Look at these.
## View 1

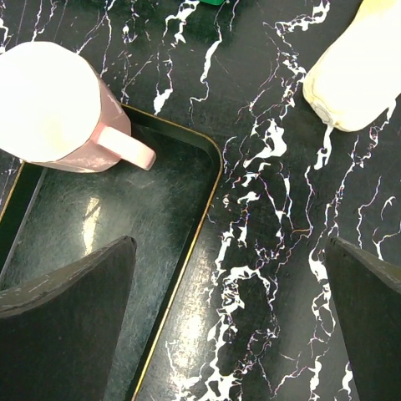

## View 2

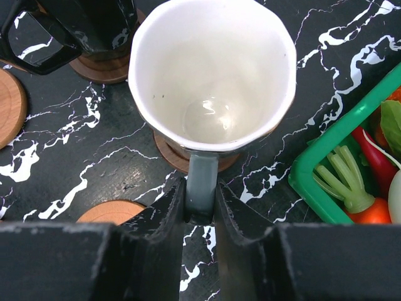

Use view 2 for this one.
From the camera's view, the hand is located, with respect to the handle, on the right.
